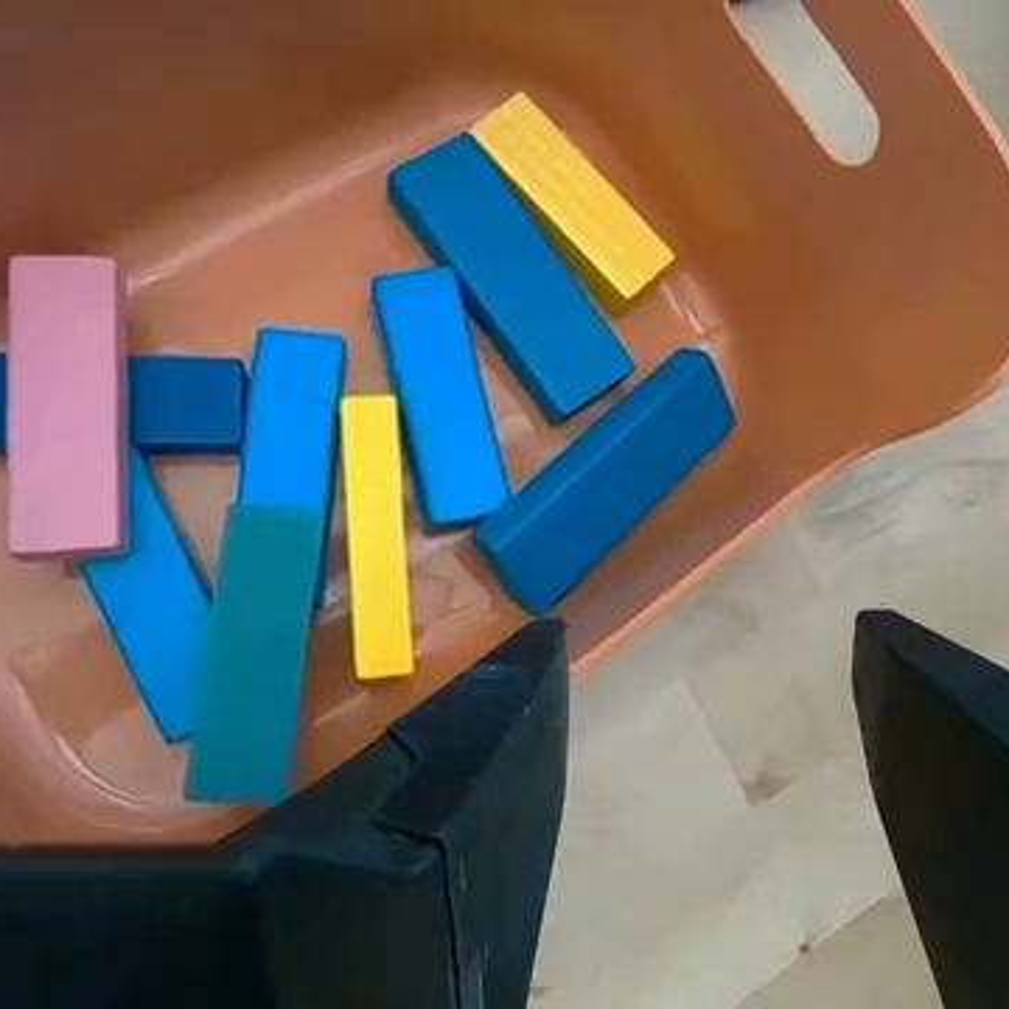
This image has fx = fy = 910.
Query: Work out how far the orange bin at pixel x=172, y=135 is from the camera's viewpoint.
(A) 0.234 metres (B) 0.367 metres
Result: A
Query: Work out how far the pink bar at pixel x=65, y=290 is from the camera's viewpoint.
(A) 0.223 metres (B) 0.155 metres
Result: A
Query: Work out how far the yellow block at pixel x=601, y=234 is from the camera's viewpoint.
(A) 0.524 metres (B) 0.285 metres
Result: B
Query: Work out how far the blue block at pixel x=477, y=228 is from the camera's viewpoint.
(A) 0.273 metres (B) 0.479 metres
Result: A
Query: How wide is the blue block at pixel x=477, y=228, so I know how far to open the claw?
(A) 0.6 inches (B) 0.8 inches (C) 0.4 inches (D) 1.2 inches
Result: D
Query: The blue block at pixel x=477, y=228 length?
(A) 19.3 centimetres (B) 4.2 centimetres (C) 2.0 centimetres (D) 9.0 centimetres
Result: D
